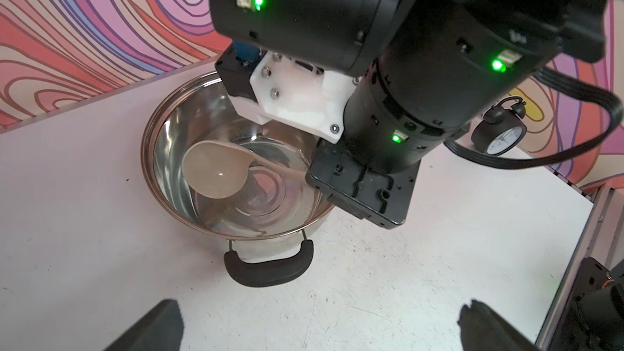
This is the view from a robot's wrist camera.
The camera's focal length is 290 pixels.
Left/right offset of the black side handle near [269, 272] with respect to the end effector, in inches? Measured sideways from the fingers, the position of the black side handle near [269, 272] is 1.9 in left.
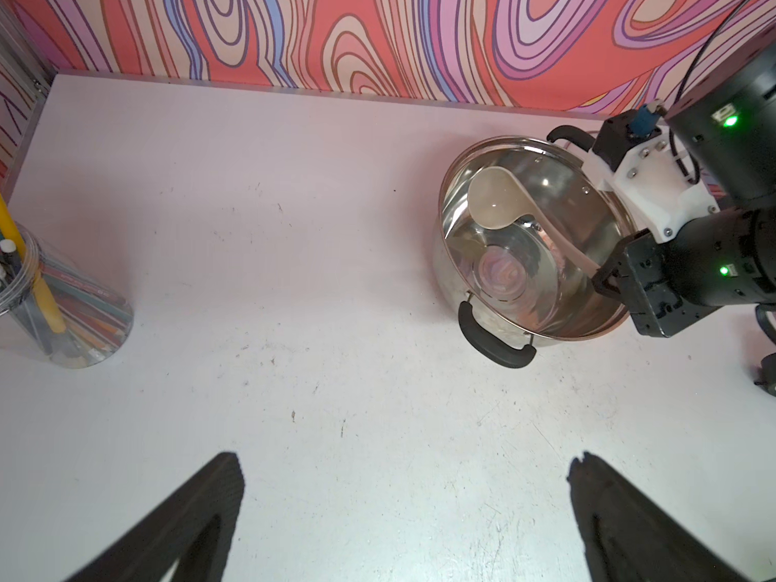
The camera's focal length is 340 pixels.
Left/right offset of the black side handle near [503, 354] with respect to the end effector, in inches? Measured sideways from the fingers, the position of the black side handle near [503, 354] is 3.6 in right.
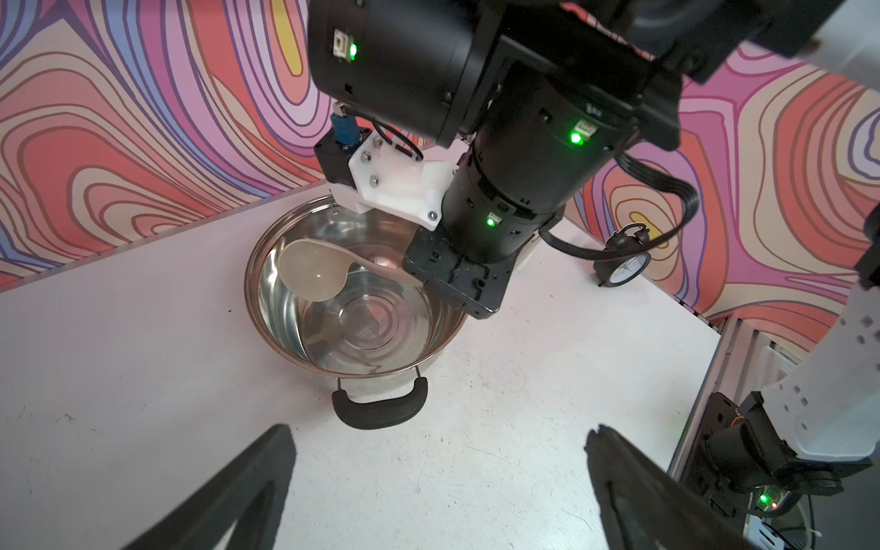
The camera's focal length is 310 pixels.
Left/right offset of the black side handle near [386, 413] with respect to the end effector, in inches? Measured sideways from the fingers, the position of the black side handle near [386, 413] is 1.9 in left.
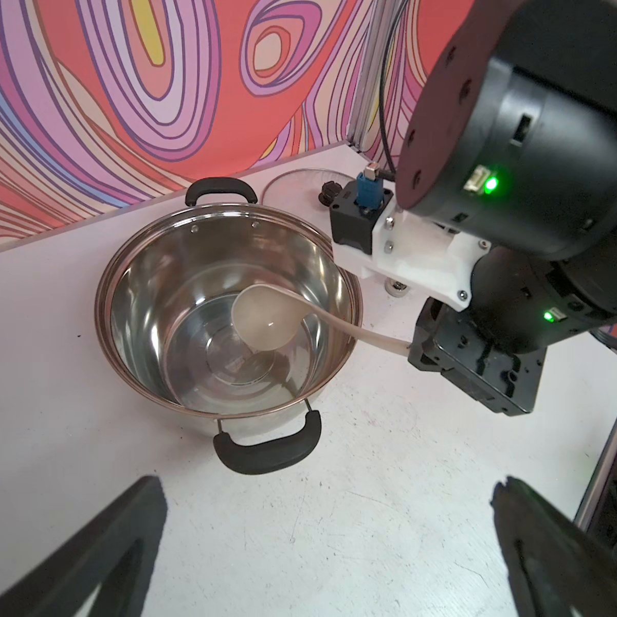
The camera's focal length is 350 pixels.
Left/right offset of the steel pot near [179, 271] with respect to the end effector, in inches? Measured sideways from the fingers, the position of the steel pot near [179, 271] is 7.1 in left.
